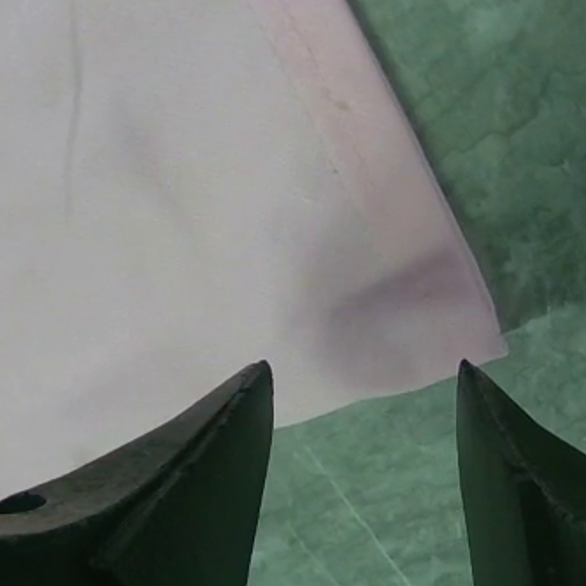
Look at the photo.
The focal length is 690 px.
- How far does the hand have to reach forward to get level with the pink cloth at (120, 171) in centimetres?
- 5.1 centimeters
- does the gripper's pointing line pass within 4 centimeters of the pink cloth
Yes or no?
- No
